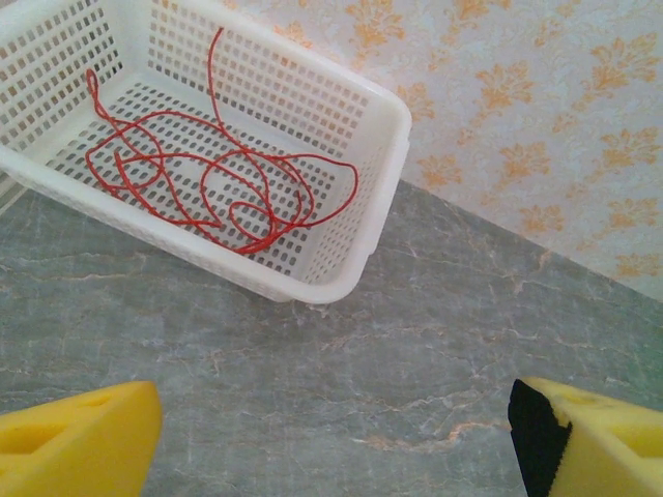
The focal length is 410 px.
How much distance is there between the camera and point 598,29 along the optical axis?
13.32 inches

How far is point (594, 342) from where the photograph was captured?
0.477m

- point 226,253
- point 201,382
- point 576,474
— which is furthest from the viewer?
point 201,382

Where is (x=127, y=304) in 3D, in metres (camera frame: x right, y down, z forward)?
(-0.169, 0.047, 0.345)

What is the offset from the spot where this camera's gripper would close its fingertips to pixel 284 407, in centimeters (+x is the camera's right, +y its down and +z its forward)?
(-3.7, 9.8, 24.7)

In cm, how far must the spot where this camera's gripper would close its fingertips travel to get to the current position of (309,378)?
27.7

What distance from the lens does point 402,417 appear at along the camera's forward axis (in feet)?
1.198

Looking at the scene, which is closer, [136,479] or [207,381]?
[136,479]

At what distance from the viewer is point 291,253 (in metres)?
0.408

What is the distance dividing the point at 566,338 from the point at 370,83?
364 millimetres

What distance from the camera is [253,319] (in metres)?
0.371

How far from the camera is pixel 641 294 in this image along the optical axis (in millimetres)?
547

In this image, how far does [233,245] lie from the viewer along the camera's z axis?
0.397 metres

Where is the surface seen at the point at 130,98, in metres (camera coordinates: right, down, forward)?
(-0.218, -0.167, 0.449)

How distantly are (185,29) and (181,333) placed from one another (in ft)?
1.047

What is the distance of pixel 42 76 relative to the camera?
36.6 cm

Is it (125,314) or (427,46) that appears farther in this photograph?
(427,46)

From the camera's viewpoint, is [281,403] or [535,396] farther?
[281,403]

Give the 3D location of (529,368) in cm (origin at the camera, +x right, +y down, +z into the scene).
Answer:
(21.7, 12.7, 43.2)

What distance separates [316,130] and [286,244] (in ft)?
0.478

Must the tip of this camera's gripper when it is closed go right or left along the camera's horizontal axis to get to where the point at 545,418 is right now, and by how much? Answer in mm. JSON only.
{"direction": "right", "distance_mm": 41}

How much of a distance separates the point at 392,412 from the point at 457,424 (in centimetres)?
6.6

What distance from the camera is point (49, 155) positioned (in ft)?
1.262

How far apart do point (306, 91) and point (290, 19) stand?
7.1cm

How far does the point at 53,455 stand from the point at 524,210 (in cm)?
53.2

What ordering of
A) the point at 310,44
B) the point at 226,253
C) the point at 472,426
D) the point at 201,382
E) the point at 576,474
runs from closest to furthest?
the point at 576,474 < the point at 226,253 < the point at 201,382 < the point at 472,426 < the point at 310,44

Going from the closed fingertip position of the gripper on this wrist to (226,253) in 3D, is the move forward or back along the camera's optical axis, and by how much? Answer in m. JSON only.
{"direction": "forward", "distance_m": 0.184}
